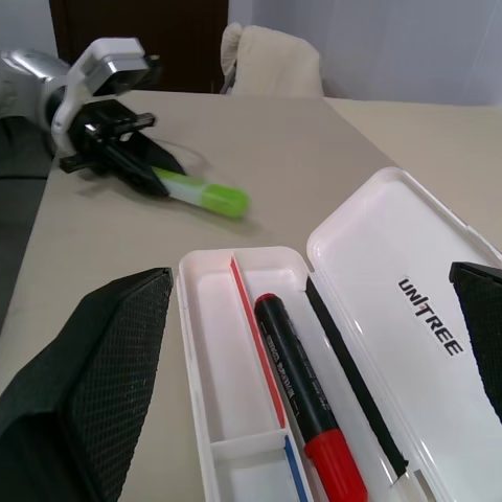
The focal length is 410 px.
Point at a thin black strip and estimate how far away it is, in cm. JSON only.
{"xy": [354, 366], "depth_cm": 24.4}
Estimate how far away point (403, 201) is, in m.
0.268
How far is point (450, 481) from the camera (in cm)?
19.5
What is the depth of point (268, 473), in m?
0.198
